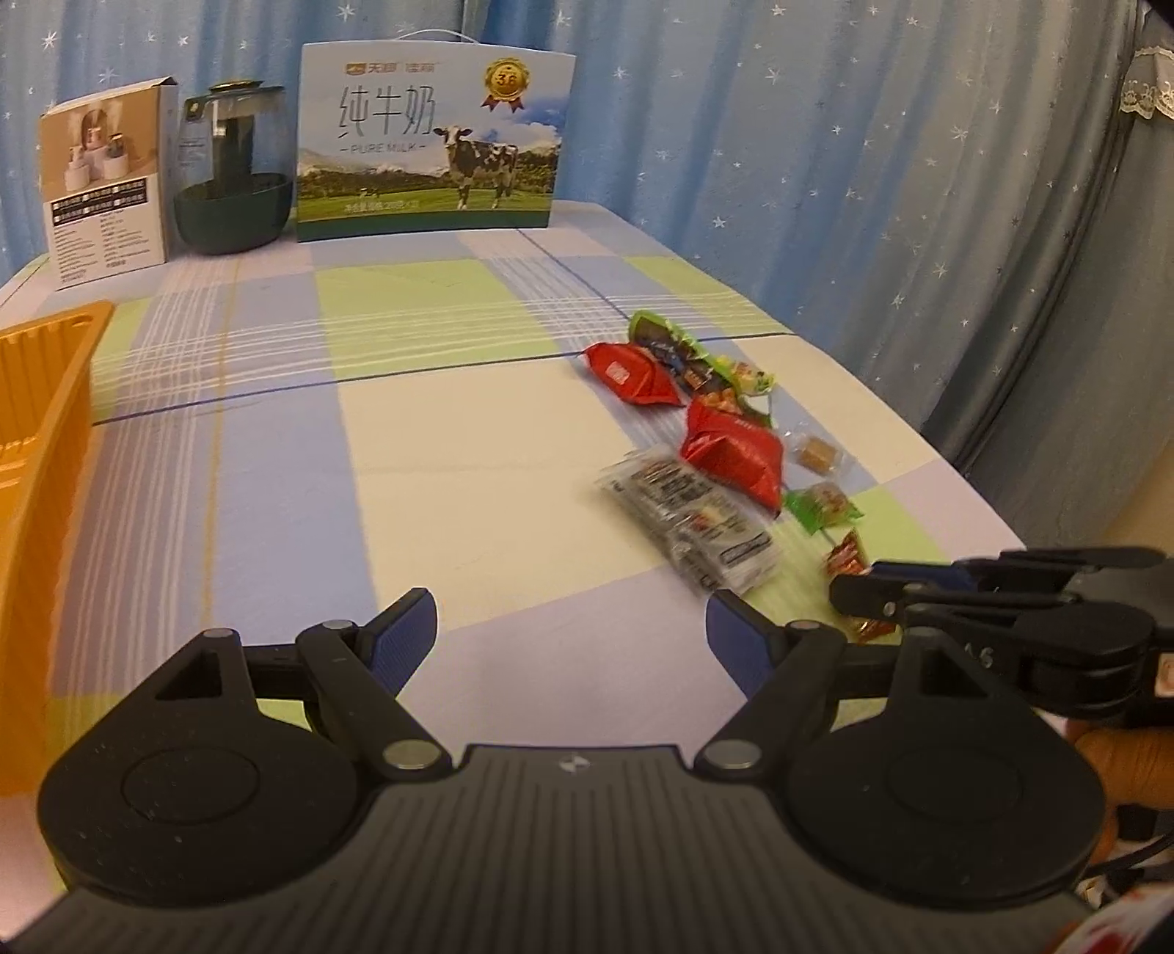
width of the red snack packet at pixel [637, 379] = 3.1 cm.
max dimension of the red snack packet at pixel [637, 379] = 5.2 cm.
